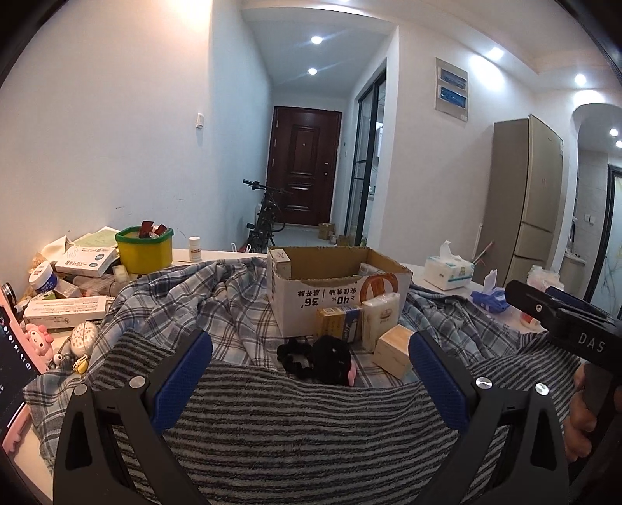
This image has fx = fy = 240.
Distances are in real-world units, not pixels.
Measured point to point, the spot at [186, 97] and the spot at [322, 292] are 1.28 m apart.
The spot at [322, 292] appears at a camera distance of 0.32 m.
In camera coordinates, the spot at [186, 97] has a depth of 0.91 m.
